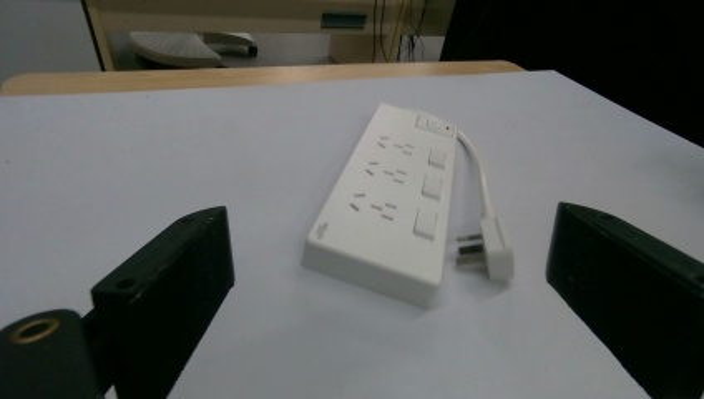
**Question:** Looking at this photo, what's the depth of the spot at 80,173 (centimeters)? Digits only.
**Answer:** 25.9

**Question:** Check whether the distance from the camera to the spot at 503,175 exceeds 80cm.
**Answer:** No

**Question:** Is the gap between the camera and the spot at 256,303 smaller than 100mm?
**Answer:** No

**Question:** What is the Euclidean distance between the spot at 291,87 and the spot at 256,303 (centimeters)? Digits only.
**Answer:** 29.2

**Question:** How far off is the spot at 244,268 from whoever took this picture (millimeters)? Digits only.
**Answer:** 224

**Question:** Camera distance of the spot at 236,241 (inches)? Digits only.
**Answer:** 9.4

